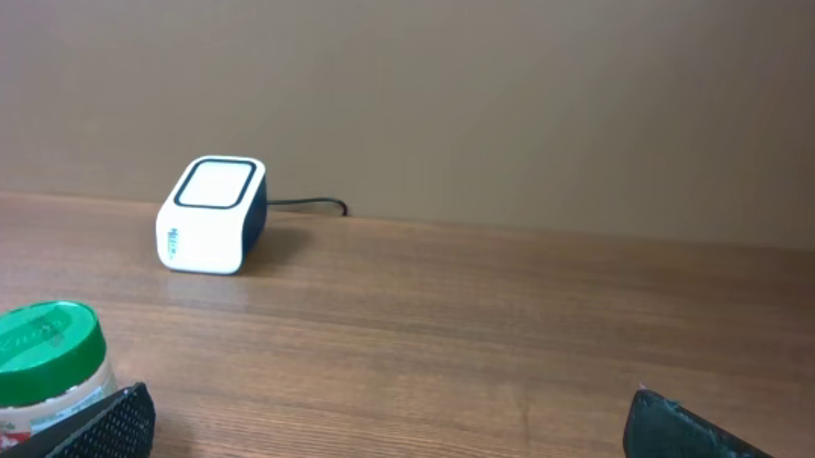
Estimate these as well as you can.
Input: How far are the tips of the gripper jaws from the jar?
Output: 0.242m.
